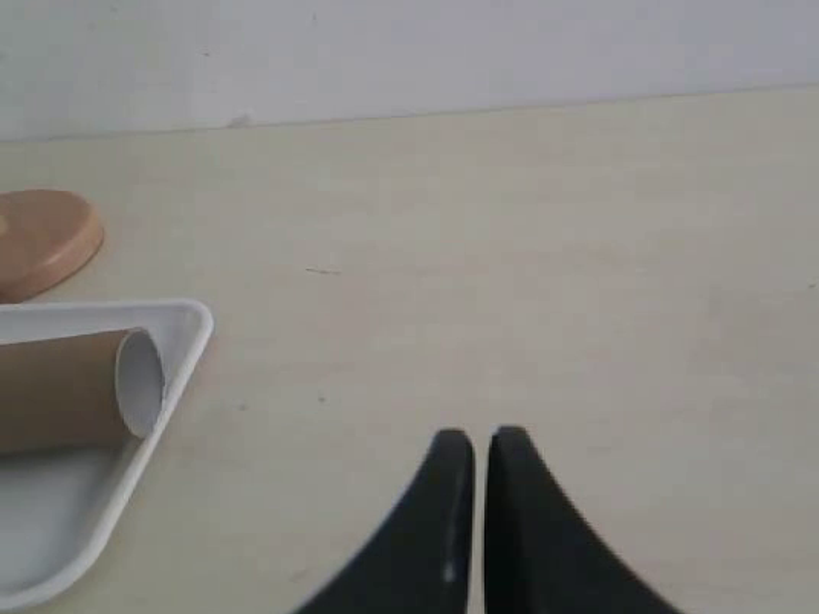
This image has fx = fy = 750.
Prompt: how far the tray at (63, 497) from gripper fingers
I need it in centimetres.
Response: The tray at (63, 497) is 29 centimetres away.

